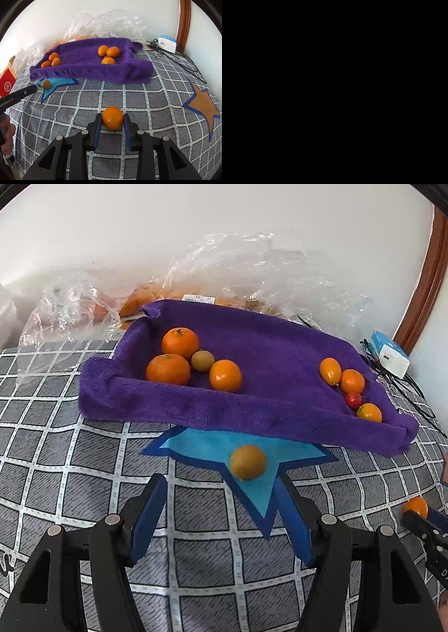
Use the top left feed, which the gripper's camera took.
Q: how far away is the grey checked bedsheet at pixel (114, 95) from the camera in this shot
Answer in millimetres. Number only.
A: 157
Q: Please report how much more distance separates the camera from the point at (180, 86) than from the point at (111, 114). Answer in millimetres. Number only.
A: 54
Q: So how far away from us is the point at (138, 100) in this picture? Answer in millimetres. Number only.
A: 148
Q: What margin of depth does the point at (153, 79) have over the point at (108, 117)? Answer in millimetres. Number only.
A: 71
